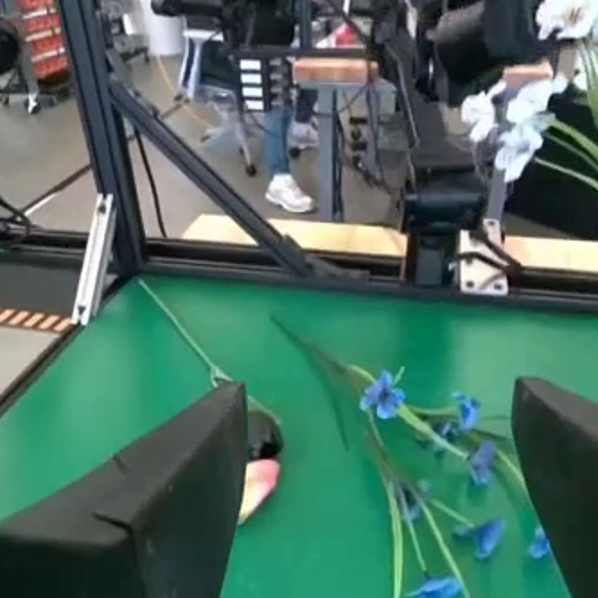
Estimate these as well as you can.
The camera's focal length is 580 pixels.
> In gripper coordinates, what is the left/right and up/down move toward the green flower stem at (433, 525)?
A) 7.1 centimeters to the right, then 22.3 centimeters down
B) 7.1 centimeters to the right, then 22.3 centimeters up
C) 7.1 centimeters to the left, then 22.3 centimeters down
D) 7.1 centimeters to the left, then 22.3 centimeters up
A
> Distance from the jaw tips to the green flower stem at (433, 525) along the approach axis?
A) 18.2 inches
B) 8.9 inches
B
